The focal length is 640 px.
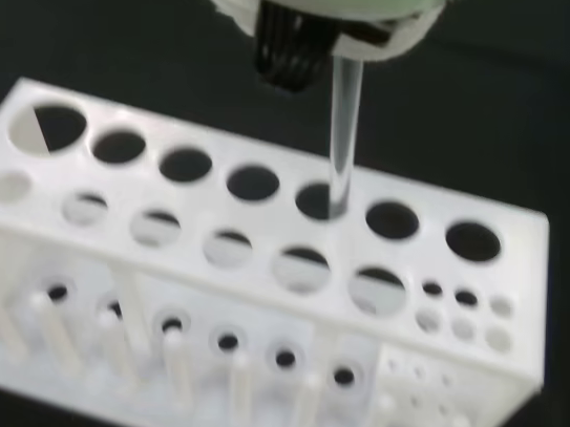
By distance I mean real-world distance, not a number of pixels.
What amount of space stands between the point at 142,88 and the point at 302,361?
0.669 ft

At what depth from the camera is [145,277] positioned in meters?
0.321

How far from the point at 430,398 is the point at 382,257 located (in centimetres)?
8.3

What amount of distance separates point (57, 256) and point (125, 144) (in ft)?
0.273

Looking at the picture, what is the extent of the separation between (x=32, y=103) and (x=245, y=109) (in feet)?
0.499

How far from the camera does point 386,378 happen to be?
0.287m

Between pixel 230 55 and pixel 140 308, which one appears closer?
pixel 140 308

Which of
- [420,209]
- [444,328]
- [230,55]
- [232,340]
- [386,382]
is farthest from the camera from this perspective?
[230,55]

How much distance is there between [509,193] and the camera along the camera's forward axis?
378 mm

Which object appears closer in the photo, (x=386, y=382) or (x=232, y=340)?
(x=386, y=382)

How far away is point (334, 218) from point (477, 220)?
56 mm

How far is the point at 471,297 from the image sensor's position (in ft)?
0.917

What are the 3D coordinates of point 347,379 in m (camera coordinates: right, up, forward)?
(0.030, -0.078, 0.301)

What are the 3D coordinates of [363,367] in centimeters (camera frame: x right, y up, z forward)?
(3.7, -7.2, 30.0)

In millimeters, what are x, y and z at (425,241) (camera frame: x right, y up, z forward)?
(53, -11, 244)

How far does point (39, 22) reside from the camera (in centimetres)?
42.8

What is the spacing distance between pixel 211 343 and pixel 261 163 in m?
0.096

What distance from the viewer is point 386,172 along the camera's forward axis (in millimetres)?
380

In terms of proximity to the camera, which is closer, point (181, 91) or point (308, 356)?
point (308, 356)

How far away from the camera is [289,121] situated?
0.397 metres

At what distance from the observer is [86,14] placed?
43.7 cm

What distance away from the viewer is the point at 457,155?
392mm

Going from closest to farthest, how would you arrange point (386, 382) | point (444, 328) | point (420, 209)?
point (444, 328), point (420, 209), point (386, 382)
